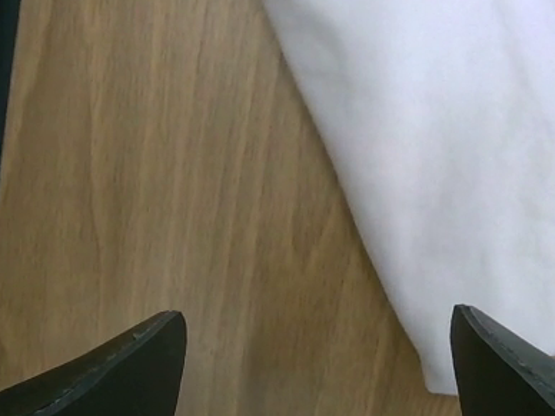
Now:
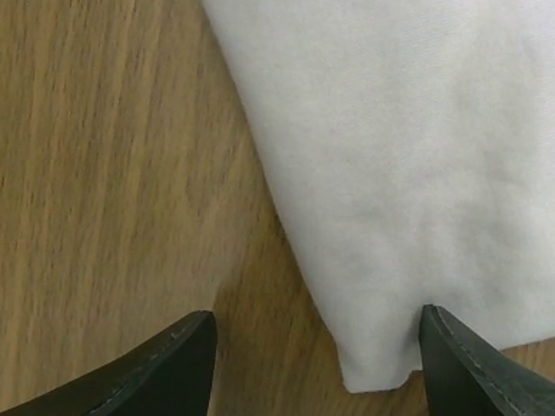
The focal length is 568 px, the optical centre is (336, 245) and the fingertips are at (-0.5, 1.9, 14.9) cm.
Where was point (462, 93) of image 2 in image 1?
[502, 158]
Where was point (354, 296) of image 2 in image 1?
[429, 314]
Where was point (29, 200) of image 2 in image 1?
[170, 259]
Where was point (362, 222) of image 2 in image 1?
[433, 256]
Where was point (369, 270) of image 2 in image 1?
[440, 293]
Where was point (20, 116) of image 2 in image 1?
[164, 196]
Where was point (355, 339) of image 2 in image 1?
[431, 349]
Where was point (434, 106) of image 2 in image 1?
[482, 169]
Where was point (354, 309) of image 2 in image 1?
[430, 325]
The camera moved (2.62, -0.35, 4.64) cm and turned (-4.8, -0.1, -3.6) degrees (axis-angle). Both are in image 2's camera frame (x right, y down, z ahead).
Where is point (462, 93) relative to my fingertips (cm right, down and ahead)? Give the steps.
Match in image 1: (502, 158)
Lens distortion: small
With the camera's turn undone = (502, 158) rotated by (4.8, 0.1, 3.6) degrees = (512, 119)
Disparity in x = 512 - 462 = 50 px
Pixels from centre = 512 - 336 = 176 px
Depth = (focal length × move right - pixels from centre × move ahead) / disparity = (568 × 2.62 - 176 × 4.64) / 50 = (1488.16 - 816.64) / 50 = 671.52 / 50 = 13.4 cm
Right of the camera = (x - centre x) × depth / focal length = (462 - 336) × 13.4 / 568 = 3.0 cm
Down from the camera = (y - centre y) × depth / focal length = (93 - 245) × 13.4 / 568 = -3.6 cm
Offset = (right, down, depth) - fingertips = (3.0, -3.6, 13.4) - (-0.5, 1.9, 14.9) = (3.5, -5.5, -1.5) cm
Would the fingertips close on that exact spot? no
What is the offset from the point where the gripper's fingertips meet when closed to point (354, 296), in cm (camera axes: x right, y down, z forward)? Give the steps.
Match in image 1: (429, 314)
Lens distortion: small
With the camera's turn undone = (429, 314) rotated by (4.8, 0.1, 3.6) degrees = (426, 272)
Disparity in x = 426 - 354 = 72 px
Pixels from centre = 426 - 336 = 90 px
Depth = (focal length × move right - pixels from centre × move ahead) / disparity = (568 × 2.62 - 90 × 4.64) / 72 = (1488.16 - 417.6) / 72 = 1070.56 / 72 = 14.9 cm
Right of the camera = (x - centre x) × depth / focal length = (354 - 336) × 14.9 / 568 = 0.5 cm
Down from the camera = (y - centre y) × depth / focal length = (296 - 245) × 14.9 / 568 = 1.3 cm
Offset = (right, down, depth) - fingertips = (0.5, 1.3, 14.9) - (-0.5, 1.9, 14.9) = (1.0, -0.6, 0.0) cm
Would the fingertips close on that exact spot? yes
